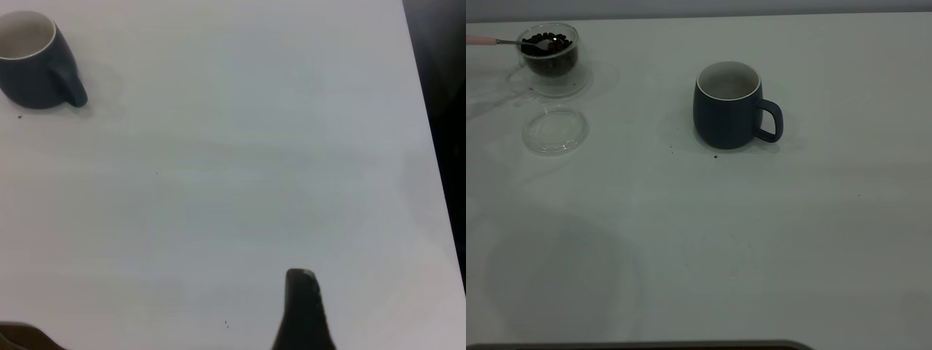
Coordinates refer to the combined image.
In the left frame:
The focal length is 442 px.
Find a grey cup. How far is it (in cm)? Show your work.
Location: (33, 68)
Endpoints: (43, 15), (43, 108)
Apparent size = 108 - 15 = 93 px
Real size ≈ 11.1 cm
Distance from the camera = focal length · real size / apparent size = 442 · 11.1 / 93 = 52.8 cm
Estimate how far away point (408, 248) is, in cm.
49.7
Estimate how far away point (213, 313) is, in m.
0.456
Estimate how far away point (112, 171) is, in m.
0.527
